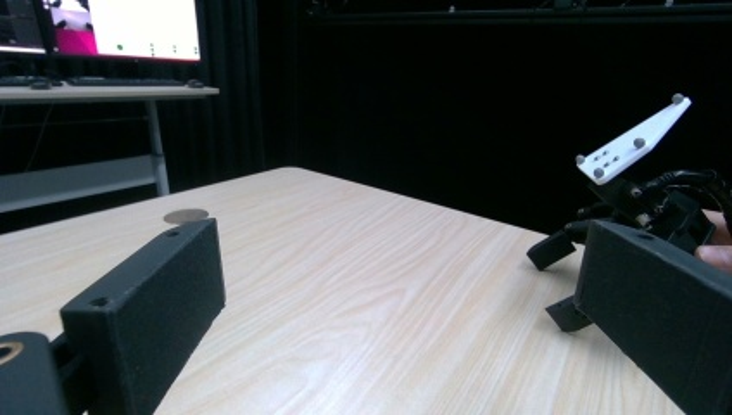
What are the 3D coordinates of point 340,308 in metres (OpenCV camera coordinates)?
(-0.020, 0.080, 0.297)

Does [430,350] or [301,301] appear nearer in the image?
[430,350]

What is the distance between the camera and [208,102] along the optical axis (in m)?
2.382

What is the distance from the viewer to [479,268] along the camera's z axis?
1.208ft

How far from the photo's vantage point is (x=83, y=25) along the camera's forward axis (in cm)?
157.5

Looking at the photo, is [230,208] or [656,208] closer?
[656,208]

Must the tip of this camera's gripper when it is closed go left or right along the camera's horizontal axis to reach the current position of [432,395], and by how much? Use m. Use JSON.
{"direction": "right", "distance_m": 0.030}

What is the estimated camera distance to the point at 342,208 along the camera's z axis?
1.630 feet

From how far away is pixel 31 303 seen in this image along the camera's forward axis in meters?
0.281

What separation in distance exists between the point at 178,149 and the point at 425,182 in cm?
165.1

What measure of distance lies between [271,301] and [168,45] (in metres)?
1.967

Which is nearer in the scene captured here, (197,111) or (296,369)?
(296,369)

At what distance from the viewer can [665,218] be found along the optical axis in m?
0.263

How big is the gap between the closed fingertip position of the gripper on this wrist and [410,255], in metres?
0.280

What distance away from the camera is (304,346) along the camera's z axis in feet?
0.840

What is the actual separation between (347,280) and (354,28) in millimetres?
1376

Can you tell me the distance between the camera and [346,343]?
0.261m

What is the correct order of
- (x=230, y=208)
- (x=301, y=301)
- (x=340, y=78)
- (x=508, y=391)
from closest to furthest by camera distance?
1. (x=508, y=391)
2. (x=301, y=301)
3. (x=230, y=208)
4. (x=340, y=78)

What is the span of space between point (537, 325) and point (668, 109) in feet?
0.616

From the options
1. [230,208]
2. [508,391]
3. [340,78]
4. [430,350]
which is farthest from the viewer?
[340,78]

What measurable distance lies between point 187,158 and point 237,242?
2.244 meters

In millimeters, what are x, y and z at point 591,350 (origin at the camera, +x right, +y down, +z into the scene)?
(162, 102, 267)

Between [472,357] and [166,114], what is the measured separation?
2.404m

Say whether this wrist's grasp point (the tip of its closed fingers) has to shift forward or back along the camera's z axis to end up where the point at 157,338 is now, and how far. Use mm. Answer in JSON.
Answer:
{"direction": "back", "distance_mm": 46}

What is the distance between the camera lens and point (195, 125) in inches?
92.66

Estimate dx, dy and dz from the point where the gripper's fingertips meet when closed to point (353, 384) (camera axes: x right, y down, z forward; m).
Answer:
(-0.018, 0.101, 0.115)

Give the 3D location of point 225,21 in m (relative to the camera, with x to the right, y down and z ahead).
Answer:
(-0.885, -1.168, 2.340)
